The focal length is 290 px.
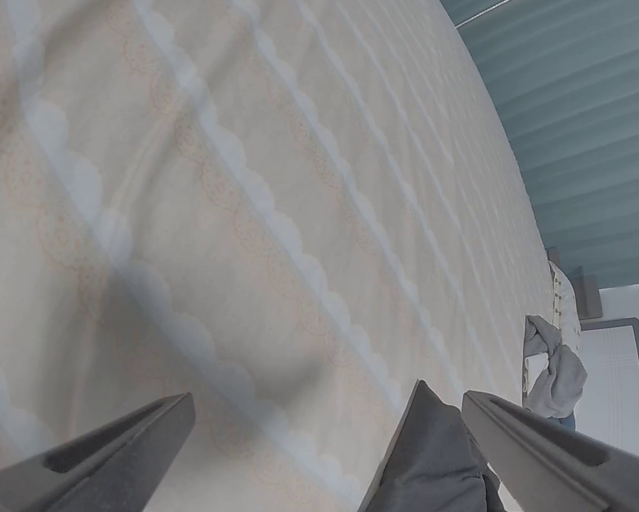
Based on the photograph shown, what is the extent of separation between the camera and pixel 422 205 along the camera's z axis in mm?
287

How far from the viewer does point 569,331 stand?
3.063 ft

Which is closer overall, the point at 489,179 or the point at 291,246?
the point at 291,246

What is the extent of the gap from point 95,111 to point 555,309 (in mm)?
1493

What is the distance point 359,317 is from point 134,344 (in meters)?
0.137

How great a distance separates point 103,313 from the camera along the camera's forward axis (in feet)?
0.308

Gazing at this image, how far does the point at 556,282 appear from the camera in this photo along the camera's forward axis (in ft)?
3.782

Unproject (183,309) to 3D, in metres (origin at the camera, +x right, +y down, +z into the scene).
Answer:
(-0.058, 0.023, 0.117)

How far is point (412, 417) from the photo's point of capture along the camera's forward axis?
204 millimetres

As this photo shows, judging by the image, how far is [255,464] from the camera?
122 mm

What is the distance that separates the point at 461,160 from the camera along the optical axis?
41.5 centimetres

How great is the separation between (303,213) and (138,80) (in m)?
0.116

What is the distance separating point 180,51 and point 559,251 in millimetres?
1993

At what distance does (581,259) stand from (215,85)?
2043mm

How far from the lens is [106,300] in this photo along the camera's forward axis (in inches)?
3.76

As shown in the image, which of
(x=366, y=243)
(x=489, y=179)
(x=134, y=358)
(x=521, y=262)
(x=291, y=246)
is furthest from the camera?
(x=521, y=262)

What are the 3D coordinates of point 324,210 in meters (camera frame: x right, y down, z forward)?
(0.003, -0.029, 0.188)

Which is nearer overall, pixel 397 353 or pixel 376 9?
pixel 397 353

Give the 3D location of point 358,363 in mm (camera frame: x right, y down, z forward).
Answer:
(25, 71, 186)

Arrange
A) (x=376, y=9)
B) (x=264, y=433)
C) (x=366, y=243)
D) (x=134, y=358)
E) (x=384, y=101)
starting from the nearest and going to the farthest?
(x=134, y=358), (x=264, y=433), (x=366, y=243), (x=384, y=101), (x=376, y=9)

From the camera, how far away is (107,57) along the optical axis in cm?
10.4

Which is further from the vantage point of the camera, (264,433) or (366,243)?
(366,243)

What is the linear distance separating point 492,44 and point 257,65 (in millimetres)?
1421
